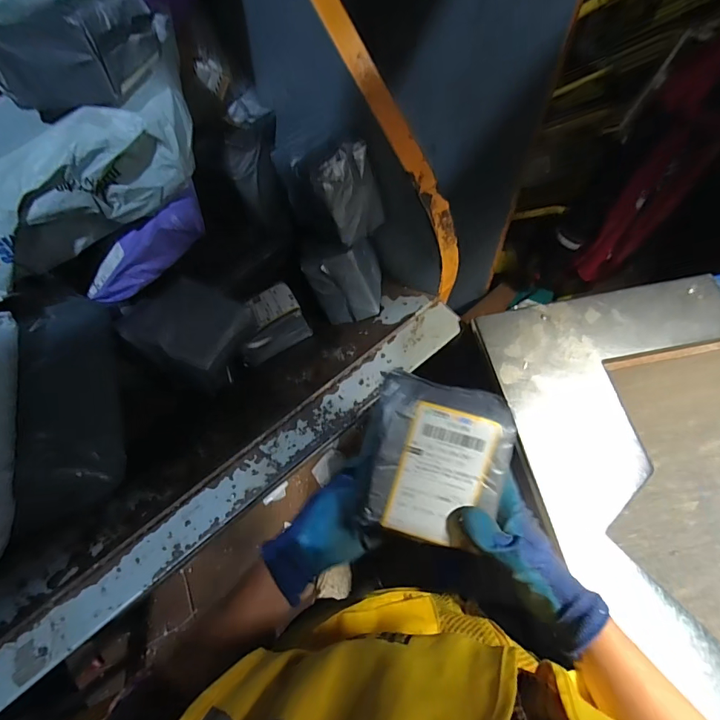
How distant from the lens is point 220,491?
55.5 cm

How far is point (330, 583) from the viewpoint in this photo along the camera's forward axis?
3.834ft

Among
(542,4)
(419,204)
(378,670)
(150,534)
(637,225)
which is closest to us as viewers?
(378,670)

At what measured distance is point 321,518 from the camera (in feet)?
1.409

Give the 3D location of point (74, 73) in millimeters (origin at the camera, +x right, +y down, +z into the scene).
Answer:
(-261, -258, 391)

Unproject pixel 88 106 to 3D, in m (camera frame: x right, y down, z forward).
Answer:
(-0.258, -0.238, 0.405)

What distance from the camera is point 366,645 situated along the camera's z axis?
280mm

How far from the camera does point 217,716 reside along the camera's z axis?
0.209 meters

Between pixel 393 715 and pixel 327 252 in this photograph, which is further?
pixel 327 252

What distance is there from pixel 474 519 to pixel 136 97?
0.525 meters

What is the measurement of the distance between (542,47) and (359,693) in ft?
4.396

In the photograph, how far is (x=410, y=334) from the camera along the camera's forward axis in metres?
0.669

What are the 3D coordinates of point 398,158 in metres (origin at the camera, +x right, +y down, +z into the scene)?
(0.048, -0.261, 0.578)

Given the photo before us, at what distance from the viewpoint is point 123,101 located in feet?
1.338

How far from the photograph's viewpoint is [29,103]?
0.418 meters

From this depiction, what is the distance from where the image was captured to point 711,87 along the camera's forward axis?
967 millimetres

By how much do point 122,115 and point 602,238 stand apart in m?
1.244

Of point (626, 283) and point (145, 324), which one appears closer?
point (145, 324)

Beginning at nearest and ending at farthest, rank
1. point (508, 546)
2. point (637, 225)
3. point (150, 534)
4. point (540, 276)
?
point (508, 546), point (150, 534), point (637, 225), point (540, 276)

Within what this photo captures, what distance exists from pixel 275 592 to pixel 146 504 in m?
0.260

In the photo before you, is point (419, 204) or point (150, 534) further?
point (419, 204)

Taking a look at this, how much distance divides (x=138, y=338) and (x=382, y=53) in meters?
1.476

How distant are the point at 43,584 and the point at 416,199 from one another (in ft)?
2.300
